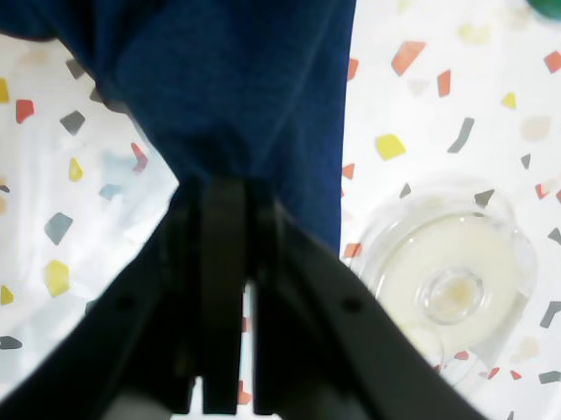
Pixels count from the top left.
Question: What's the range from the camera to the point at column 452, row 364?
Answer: 25.4 cm.

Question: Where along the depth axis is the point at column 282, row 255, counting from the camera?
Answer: 9.4 cm.

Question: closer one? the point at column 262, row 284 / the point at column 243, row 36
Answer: The point at column 262, row 284.

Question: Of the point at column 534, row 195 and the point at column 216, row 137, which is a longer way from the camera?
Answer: The point at column 534, row 195.

